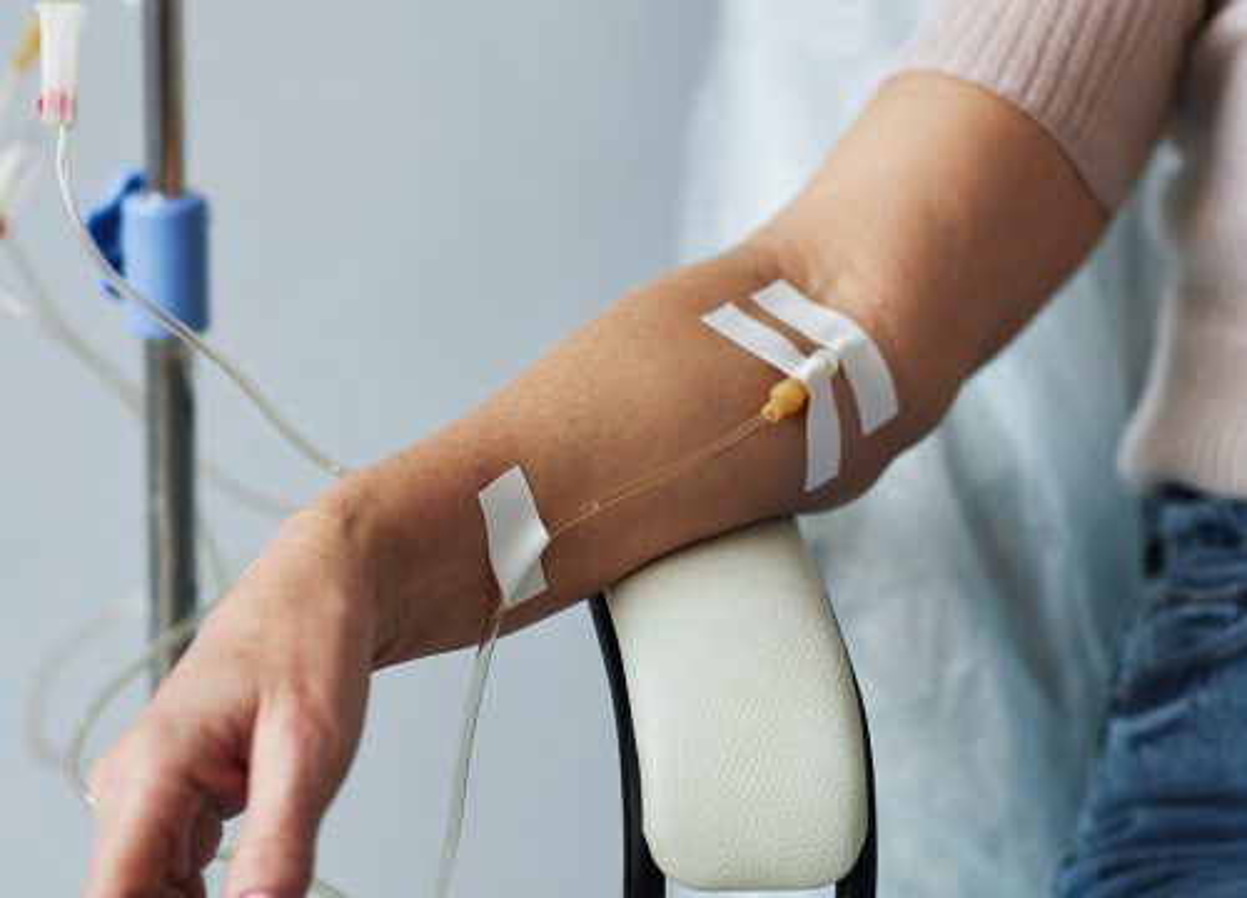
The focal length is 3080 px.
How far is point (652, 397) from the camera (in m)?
1.21
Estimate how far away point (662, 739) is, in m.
1.11
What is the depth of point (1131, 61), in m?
1.35
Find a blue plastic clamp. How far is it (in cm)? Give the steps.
Location: (155, 253)
Edges: (123, 175), (198, 333)
Span in pixels = sqrt((198 - 123)^2 + (333 - 175)^2) = 175 px
Actual span: about 7.5 cm
Depth = focal length * actual span / span in pixels = 3080 * 7.5 / 175 = 132.0 cm
